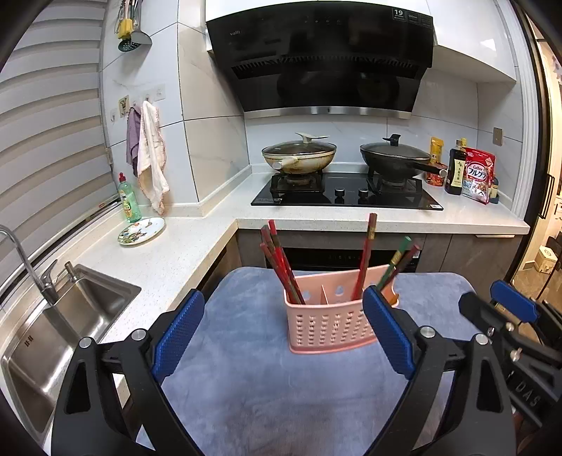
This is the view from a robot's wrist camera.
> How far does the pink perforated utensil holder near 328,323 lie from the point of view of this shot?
approximately 30.1 centimeters
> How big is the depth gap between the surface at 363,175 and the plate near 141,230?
approximately 36.6 centimeters
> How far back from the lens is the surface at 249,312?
approximately 45.0 centimeters
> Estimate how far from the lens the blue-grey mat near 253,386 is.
approximately 29.5 centimeters
